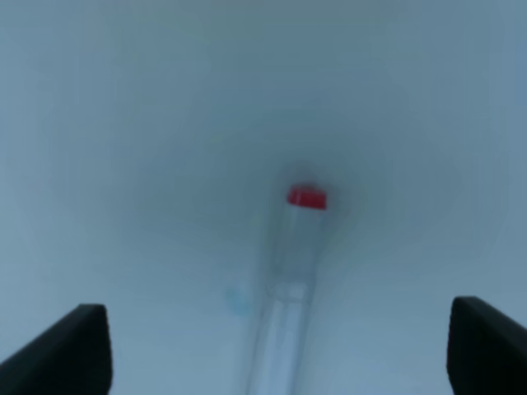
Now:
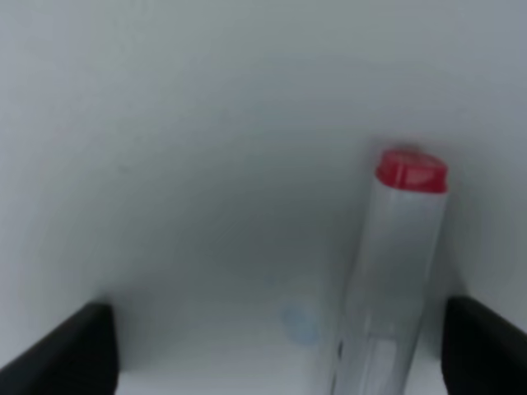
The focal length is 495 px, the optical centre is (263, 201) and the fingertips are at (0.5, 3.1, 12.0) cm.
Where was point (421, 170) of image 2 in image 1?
[311, 195]
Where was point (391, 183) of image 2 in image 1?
[294, 203]
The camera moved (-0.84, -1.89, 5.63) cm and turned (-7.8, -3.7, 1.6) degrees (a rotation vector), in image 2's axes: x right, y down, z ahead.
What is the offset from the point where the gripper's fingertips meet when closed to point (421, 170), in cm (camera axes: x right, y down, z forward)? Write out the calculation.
In image 1: (311, 195)
Lens distortion: small
With the camera's turn undone = (311, 195) rotated by (7.8, 3.7, -1.6) degrees = (343, 125)
Parallax in x = 343 − 421 = -78 px
Pixels from centre = 343 − 263 = 80 px
Depth = (focal length × move right − pixels from centre × move ahead) / parallax = (495 × (-0.84) − 80 × 5.63) / (-78) = (-415.8 − 450.4) / (-78) = -866.2 / (-78) = 11.1 cm
Right of the camera = (x − centre x) × depth / focal length = (421 − 263) × 11.1 / 495 = 3.5 cm
Down from the camera = (y − centre y) × depth / focal length = (170 − 201) × 11.1 / 495 = -0.7 cm
Offset = (right, down, depth) − fingertips = (3.5, -0.7, 11.1) − (0.5, 3.1, 12.0) = (3.0, -3.8, -0.9) cm
Between the fingers? no
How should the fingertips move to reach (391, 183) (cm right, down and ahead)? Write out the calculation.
In image 1: (294, 203)
Lens distortion: small
With the camera's turn undone = (294, 203) rotated by (7.8, 3.7, -1.6) degrees = (326, 134)
Parallax in x = 326 − 391 = -65 px
Pixels from centre = 326 − 263 = 63 px
Depth = (focal length × move right − pixels from centre × move ahead) / parallax = (495 × (-0.84) − 63 × 5.63) / (-65) = (-415.8 − 354.69) / (-65) = -770.49 / (-65) = 11.9 cm
Right of the camera = (x − centre x) × depth / focal length = (391 − 263) × 11.9 / 495 = 3.1 cm
Down from the camera = (y − centre y) × depth / focal length = (183 − 201) × 11.9 / 495 = -0.4 cm
Offset = (right, down, depth) − fingertips = (3.1, -0.4, 11.9) − (0.5, 3.1, 12.0) = (2.6, -3.5, -0.1) cm
Between the fingers? no
